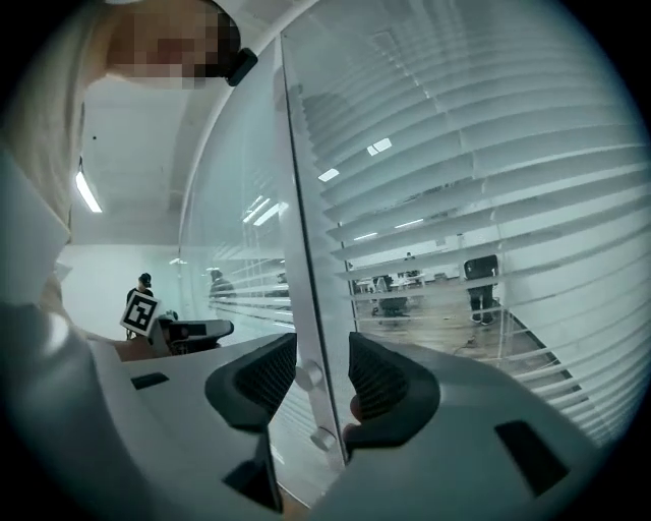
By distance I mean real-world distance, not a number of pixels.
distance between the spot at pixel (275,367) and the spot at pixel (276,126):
11.0 in
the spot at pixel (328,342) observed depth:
5.5 in
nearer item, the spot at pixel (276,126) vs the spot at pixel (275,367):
the spot at pixel (275,367)
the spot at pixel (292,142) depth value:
6.8 in
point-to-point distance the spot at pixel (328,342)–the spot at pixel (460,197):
6.5 in
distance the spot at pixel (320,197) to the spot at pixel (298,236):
1.9 in
